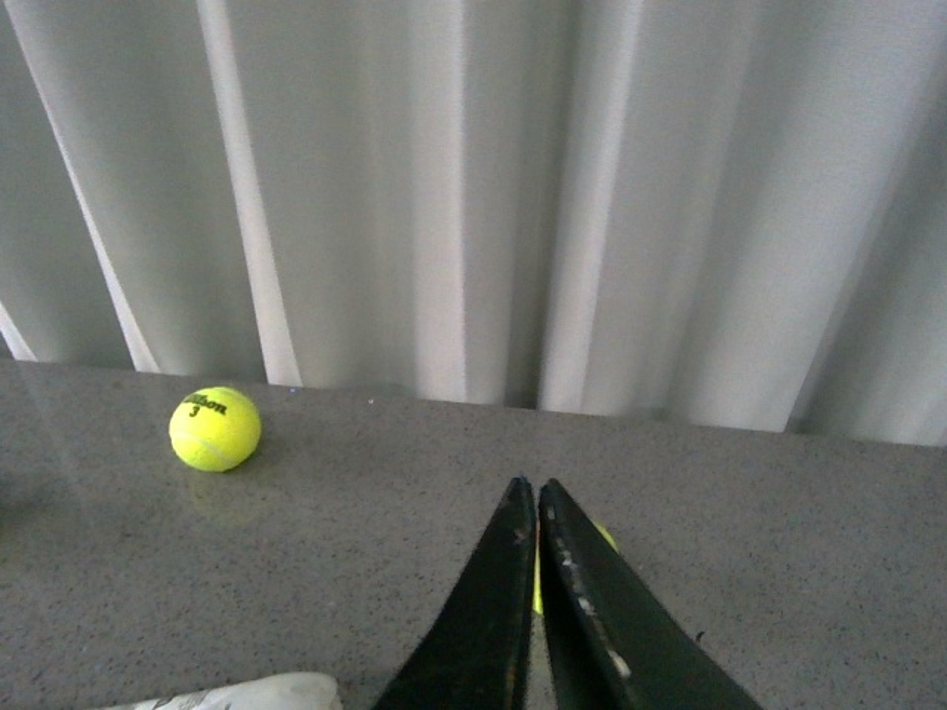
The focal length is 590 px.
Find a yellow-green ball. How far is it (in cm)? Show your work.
Position in the image: (215, 428)
Edges: (215, 388), (215, 471)
Span in the image = 471 - 388 = 83 px
Physical span ≈ 6.6 cm
Depth = focal length · physical span / span in the image = 590 · 6.6 / 83 = 46.9 cm
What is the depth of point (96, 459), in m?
0.494
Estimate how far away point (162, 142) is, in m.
0.480
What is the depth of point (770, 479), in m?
0.500
